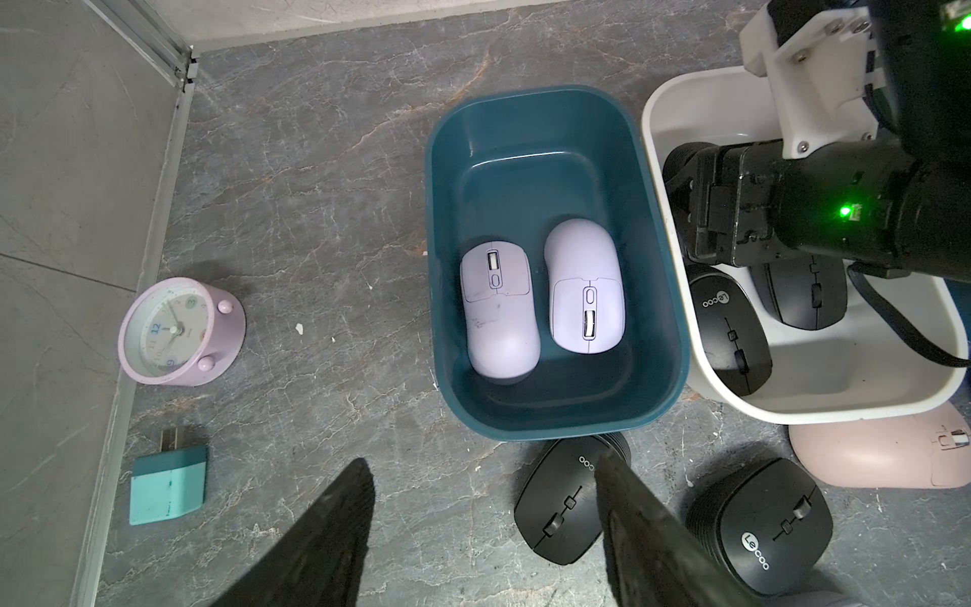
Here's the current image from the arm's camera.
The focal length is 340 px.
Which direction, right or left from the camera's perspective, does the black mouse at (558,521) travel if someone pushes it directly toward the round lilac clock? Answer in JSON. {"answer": "left"}
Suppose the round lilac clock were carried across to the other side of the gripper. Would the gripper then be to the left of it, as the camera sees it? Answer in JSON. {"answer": "yes"}
